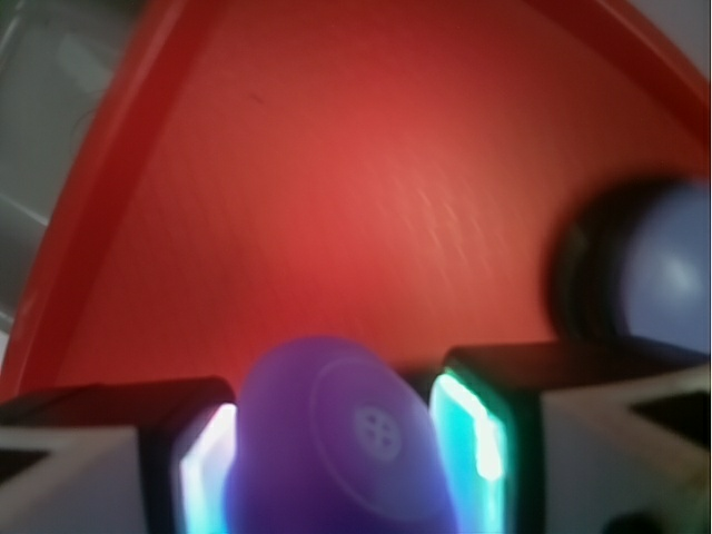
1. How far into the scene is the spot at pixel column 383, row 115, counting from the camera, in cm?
I'd say 14.3 centimetres.
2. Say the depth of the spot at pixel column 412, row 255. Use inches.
Around 6.0 inches.
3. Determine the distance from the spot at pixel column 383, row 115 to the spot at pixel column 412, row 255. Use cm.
The distance is about 5.7 centimetres.
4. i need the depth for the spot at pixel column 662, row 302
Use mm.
Approximately 127 millimetres.
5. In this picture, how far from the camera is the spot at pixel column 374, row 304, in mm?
Approximately 154 millimetres.
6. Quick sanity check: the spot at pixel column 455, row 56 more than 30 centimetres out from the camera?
No.
